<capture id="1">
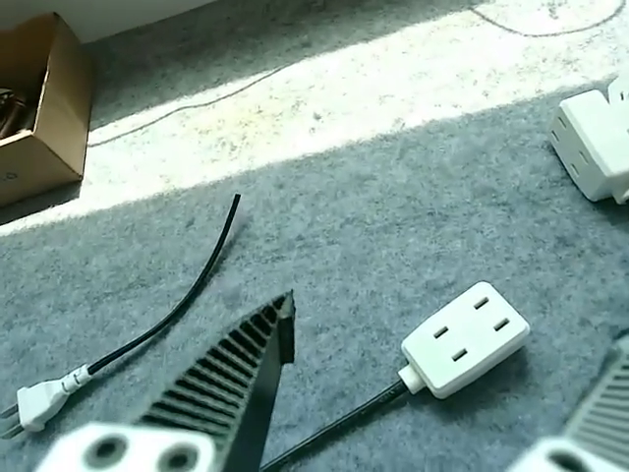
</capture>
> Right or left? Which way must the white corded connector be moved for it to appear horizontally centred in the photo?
right
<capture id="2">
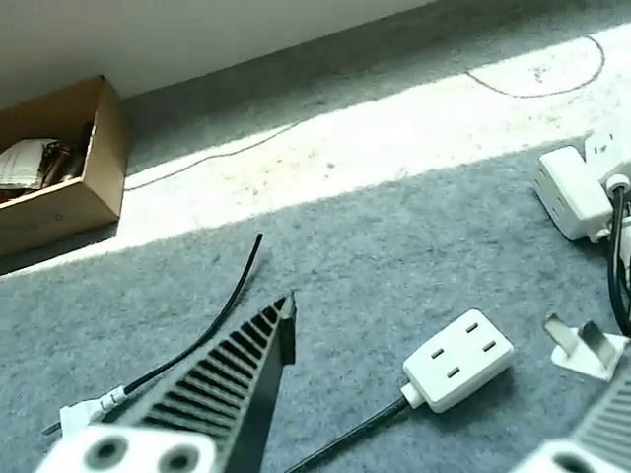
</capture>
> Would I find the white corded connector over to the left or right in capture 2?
left
